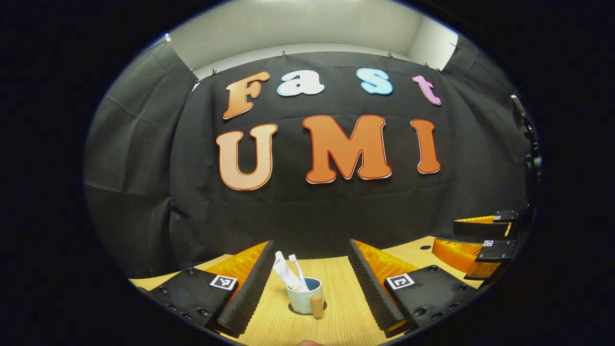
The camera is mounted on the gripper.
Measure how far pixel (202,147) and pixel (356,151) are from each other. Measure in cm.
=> about 76 cm
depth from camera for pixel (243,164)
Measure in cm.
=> about 65 cm
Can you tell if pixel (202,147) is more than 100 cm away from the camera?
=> no
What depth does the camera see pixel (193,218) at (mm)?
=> about 568 mm
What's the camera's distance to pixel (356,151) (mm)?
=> about 617 mm
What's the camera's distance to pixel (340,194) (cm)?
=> about 61 cm
